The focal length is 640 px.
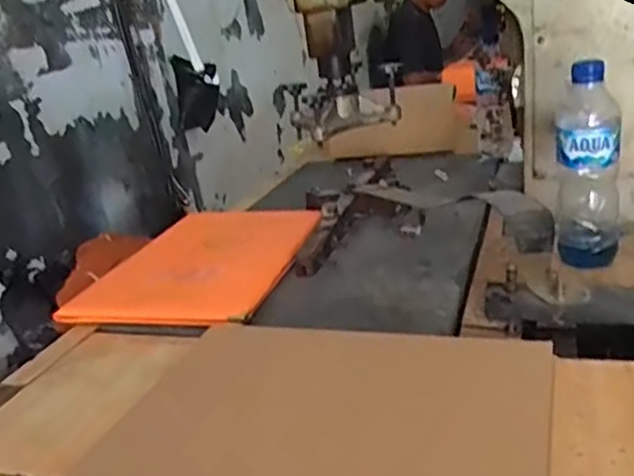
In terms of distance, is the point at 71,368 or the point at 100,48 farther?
the point at 100,48

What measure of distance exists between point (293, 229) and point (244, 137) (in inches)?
52.45

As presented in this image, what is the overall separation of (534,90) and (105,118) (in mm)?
1105

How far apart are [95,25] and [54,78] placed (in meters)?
0.24

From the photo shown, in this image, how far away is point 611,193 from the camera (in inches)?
27.40

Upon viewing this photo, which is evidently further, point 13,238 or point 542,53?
point 13,238

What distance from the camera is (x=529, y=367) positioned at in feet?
1.76

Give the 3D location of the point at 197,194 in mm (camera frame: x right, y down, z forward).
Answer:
(-346, -126, 1851)

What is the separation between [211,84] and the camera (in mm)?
1789

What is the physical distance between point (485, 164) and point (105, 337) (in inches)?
30.71

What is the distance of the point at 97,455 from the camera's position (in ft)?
1.69

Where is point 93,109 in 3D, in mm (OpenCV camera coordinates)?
(-539, -310, 1544)

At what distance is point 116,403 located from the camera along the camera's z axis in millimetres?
586

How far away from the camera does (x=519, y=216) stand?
65.2 centimetres

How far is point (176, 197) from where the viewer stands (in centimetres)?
166.5

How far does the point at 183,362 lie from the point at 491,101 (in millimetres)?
801

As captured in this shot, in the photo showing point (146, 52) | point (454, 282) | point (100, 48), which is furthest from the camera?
point (146, 52)

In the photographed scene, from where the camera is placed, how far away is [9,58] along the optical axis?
135.9 centimetres

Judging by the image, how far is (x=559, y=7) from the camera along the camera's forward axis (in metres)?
0.78

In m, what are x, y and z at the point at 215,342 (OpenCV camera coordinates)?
(-0.103, 0.106, 0.649)

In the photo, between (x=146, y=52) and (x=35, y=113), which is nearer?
(x=35, y=113)

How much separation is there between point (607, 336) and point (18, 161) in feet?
3.85

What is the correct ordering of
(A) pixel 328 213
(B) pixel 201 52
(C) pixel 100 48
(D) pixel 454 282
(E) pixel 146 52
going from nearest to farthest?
(D) pixel 454 282 < (A) pixel 328 213 < (C) pixel 100 48 < (E) pixel 146 52 < (B) pixel 201 52
